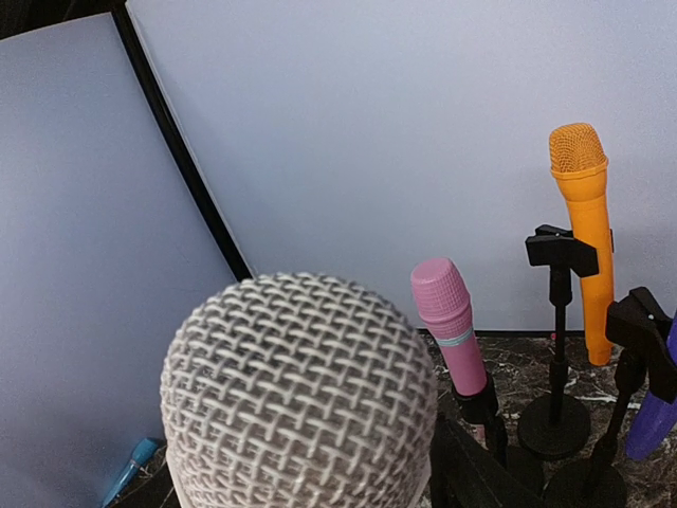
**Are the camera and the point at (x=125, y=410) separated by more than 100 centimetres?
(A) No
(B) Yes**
(A)

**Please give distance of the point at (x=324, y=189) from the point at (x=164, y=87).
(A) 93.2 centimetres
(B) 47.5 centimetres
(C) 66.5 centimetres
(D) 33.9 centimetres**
(B)

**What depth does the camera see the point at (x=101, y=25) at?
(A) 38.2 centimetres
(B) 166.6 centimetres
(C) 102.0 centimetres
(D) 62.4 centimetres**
(D)

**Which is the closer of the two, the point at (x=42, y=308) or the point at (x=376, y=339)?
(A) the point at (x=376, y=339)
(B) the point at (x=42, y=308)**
(A)

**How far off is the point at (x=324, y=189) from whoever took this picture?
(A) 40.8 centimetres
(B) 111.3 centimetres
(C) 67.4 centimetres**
(C)

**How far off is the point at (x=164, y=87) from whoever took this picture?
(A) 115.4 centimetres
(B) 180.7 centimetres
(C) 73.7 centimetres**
(C)

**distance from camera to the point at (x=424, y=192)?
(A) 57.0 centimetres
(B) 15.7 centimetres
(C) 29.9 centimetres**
(A)

